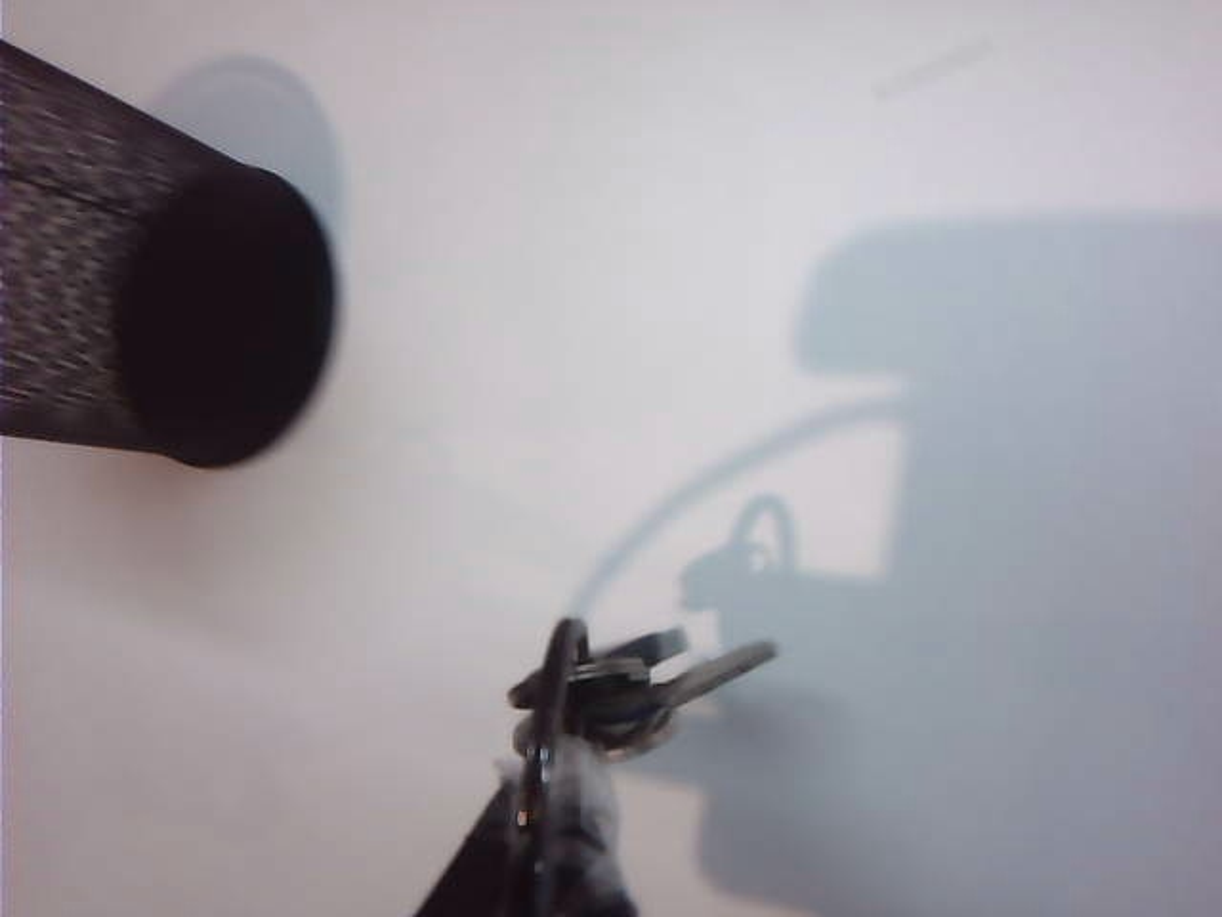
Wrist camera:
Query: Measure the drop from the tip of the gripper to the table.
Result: 9 cm
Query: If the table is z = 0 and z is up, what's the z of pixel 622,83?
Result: 0 cm
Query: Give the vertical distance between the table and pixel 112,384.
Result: 5 cm
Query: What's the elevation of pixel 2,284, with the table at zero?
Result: 8 cm
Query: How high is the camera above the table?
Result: 18 cm
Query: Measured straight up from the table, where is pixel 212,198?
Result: 4 cm
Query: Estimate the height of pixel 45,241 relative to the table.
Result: 8 cm
